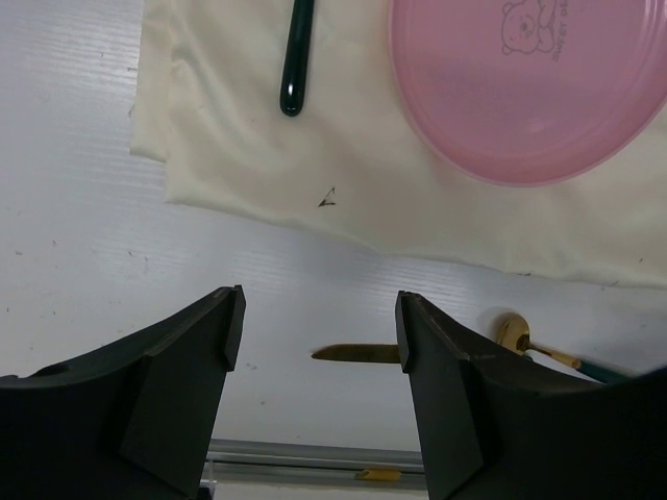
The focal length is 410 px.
How far forward must the end effector still travel before its fingertips draw even with the plate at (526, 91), in centimetres? Number only. -> 17.9
Does the end effector have to travel left to line up with the plate? -> nope
